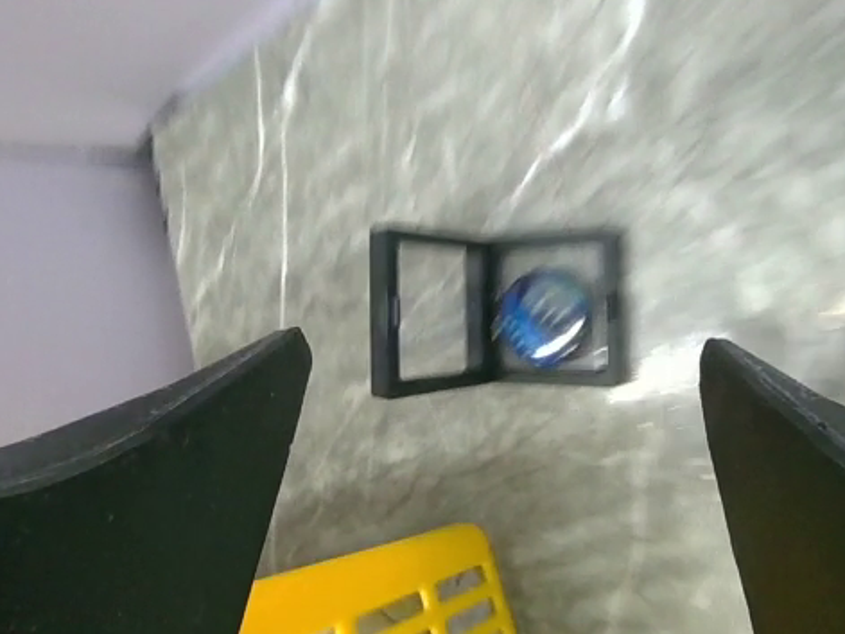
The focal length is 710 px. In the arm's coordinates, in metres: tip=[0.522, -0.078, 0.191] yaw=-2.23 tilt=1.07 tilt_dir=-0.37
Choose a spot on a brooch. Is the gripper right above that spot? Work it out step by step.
Brooch: at (544, 318)
Going straight down, the gripper lands at: (706, 354)
Offset right in the image ≈ -0.070 m
Offset up in the image ≈ 0.015 m
Image right, in the arm's axes = (cos(yaw), sin(yaw)) = (cos(-2.23), sin(-2.23)) = (-0.612, -0.790)
Image up, in the arm's axes = (-sin(yaw), cos(yaw)) = (0.790, -0.612)
Move = offset right * image right + offset up * image up = -0.070 * (-0.612, -0.790) + 0.015 * (0.790, -0.612) = (0.055, 0.046) m
Target = tip + move = (0.522, -0.078) + (0.055, 0.046) = (0.577, -0.032) m
Length of the move = sqrt(0.055^2 + 0.046^2) = 0.072 m
Lined up (within 0.02 m)? 0.072 >= 0.02, so no
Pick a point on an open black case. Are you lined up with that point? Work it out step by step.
Open black case: at (433, 333)
Going straight down, the gripper lands at: (706, 354)
Offset right in the image ≈ -0.142 m
Offset up in the image ≈ 0.010 m
Image right, in the arm's axes = (cos(yaw), sin(yaw)) = (cos(-2.23), sin(-2.23)) = (-0.612, -0.790)
Image up, in the arm's axes = (-sin(yaw), cos(yaw)) = (0.790, -0.612)
Move = offset right * image right + offset up * image up = -0.142 * (-0.612, -0.790) + 0.010 * (0.790, -0.612) = (0.095, 0.106) m
Target = tip + move = (0.522, -0.078) + (0.095, 0.106) = (0.617, 0.028) m
Length of the move = sqrt(0.095^2 + 0.106^2) = 0.142 m
Lined up (within 0.02 m)? 0.142 >= 0.02, so no
